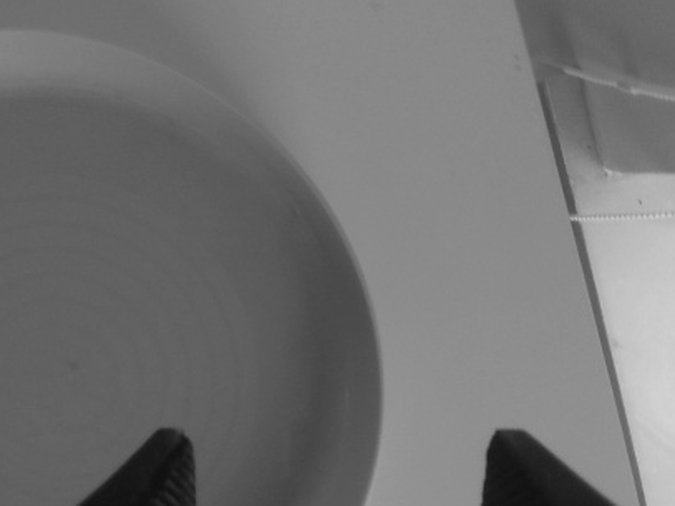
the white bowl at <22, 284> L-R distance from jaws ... left 9cm
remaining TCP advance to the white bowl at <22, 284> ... 10cm
